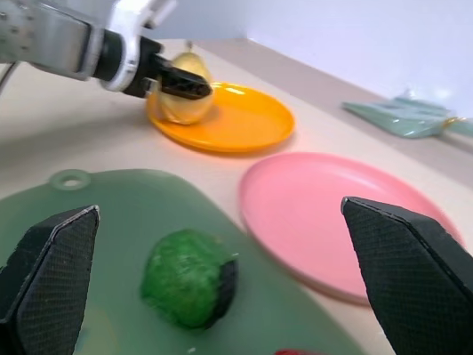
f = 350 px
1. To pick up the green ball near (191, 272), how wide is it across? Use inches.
2.1 in
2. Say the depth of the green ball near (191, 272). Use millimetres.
191 mm
